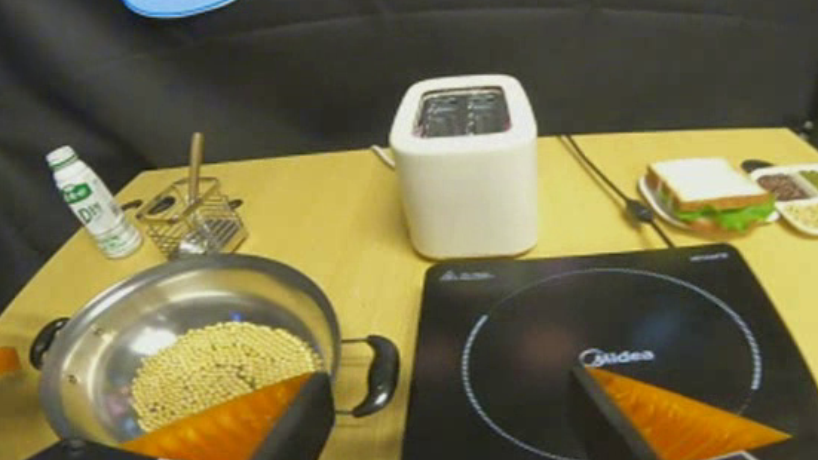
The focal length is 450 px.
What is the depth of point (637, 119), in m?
0.75
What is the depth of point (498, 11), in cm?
62.5
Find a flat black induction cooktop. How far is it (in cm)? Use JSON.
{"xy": [518, 399], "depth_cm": 25.0}
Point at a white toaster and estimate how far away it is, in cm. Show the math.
Position in the image: (465, 162)
Edge pixels: (394, 166), (538, 166)
Apparent size = 538 − 394 = 144 px
True size ≈ 11.8 cm
Depth = focal length × true size / apparent size = 450 × 11.8 / 144 = 36.9 cm
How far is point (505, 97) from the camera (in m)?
0.42
